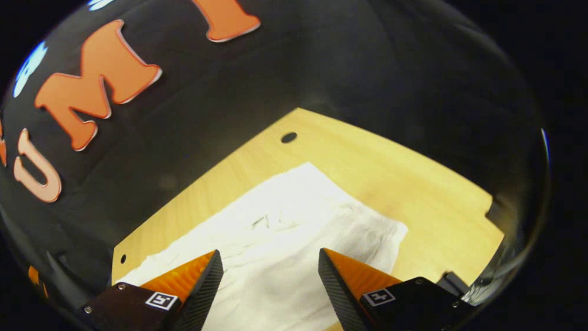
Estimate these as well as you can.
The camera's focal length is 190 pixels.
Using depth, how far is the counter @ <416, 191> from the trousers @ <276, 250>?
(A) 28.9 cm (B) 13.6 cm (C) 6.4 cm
(A)
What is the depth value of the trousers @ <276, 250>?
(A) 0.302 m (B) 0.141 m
(A)
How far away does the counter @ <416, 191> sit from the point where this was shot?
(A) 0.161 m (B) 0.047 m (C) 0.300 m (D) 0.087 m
(C)
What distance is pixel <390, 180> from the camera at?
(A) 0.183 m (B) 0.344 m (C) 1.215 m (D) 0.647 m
(B)
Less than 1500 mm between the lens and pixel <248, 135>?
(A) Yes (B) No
(A)
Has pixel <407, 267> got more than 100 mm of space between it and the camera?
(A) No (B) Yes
(B)
